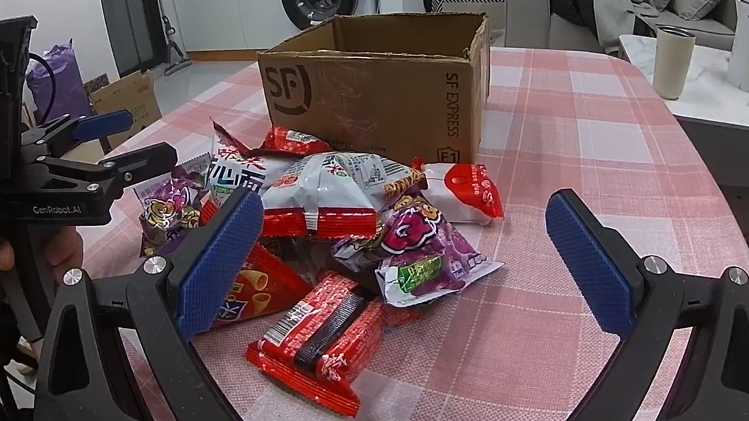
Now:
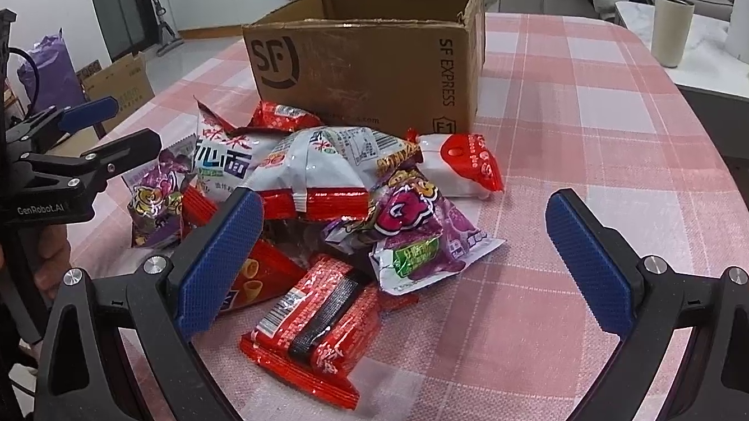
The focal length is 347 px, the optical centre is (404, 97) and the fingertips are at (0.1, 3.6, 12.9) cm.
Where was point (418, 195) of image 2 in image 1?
[423, 218]
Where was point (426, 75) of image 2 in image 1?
[432, 107]
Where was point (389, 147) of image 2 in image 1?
[396, 173]
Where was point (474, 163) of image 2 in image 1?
[476, 191]
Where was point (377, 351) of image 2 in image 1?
[378, 364]
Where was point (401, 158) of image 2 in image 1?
[407, 184]
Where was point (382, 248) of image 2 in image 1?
[388, 265]
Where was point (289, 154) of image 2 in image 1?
[302, 176]
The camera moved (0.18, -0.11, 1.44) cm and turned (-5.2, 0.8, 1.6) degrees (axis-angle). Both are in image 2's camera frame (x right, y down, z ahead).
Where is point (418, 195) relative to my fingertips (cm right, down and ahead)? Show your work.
In image 1: (423, 218)
Lens distortion: too large to triangulate
Depth by eye ~ 16.8 cm
Right of the camera ~ 0.7 cm
Down from the camera ~ 4.9 cm
Offset = (right, down, depth) - fingertips = (0.7, 4.9, 16.8) - (0.1, 3.6, 12.9) = (0.6, 1.3, 3.9) cm
Is that point where the fingertips would close? no
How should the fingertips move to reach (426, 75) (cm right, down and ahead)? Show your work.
In image 1: (432, 107)
Lens distortion: small
Without the rotation = (432, 107) rotated by (5.2, -0.8, -1.6) degrees = (427, 75)
Shift in x = 427 - 426 = 1 px, too small to triangulate
Depth by eye ~ 24.7 cm
Right of the camera = (x - centre x) * depth / focal length = (426 - 404) * 24.7 / 347 = 1.6 cm
Down from the camera = (y - centre y) * depth / focal length = (75 - 97) * 24.7 / 347 = -1.6 cm
Offset = (right, down, depth) - fingertips = (1.6, -1.6, 24.7) - (0.1, 3.6, 12.9) = (1.5, -5.2, 11.8) cm
Is that point where the fingertips would close? no
